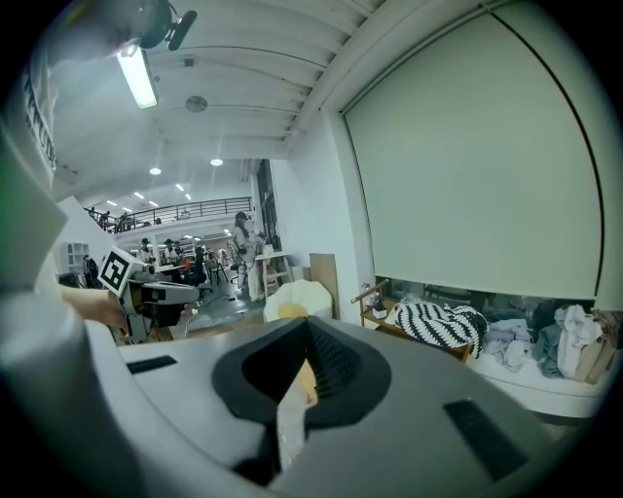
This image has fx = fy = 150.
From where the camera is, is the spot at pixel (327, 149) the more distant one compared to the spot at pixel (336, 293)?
no
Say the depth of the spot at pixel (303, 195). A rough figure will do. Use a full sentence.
The distance between the lens and the spot at pixel (303, 195) is 2.1m.
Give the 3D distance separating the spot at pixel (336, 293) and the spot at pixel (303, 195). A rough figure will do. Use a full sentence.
A string stretched from the spot at pixel (336, 293) to the spot at pixel (303, 195) would measure 1.5m.
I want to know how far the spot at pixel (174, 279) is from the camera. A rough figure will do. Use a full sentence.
From the look of it, the spot at pixel (174, 279) is 2.6m from the camera.
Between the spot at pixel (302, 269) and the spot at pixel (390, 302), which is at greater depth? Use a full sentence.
When the spot at pixel (302, 269) and the spot at pixel (390, 302) are compared by camera distance, the farther is the spot at pixel (302, 269).
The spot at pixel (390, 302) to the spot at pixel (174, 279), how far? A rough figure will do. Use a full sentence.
The 3D distance between the spot at pixel (390, 302) and the spot at pixel (174, 279) comes to 4.0m.
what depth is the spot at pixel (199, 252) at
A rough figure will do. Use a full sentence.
The camera is separated from the spot at pixel (199, 252) by 2.9m.
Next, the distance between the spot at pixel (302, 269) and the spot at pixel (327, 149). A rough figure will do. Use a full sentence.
Going straight from the spot at pixel (302, 269) to the spot at pixel (327, 149) covers 1.8m.
